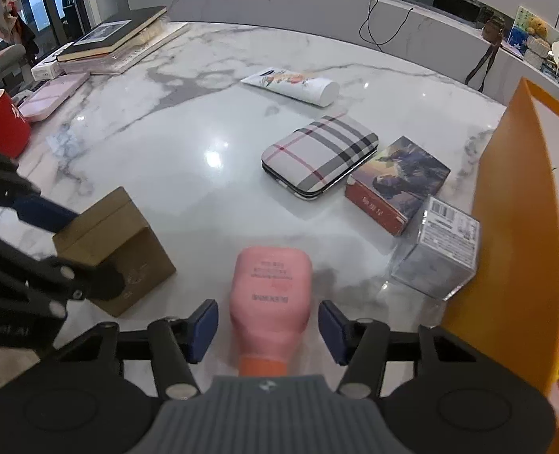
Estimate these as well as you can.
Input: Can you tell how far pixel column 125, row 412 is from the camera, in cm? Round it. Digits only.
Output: 4
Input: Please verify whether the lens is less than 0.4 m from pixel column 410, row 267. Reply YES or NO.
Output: YES
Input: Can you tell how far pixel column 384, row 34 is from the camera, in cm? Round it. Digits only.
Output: 125
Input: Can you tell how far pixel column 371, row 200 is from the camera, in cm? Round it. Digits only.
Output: 21
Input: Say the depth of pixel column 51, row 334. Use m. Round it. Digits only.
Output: 0.08
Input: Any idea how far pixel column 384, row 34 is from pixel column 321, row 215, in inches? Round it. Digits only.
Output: 60
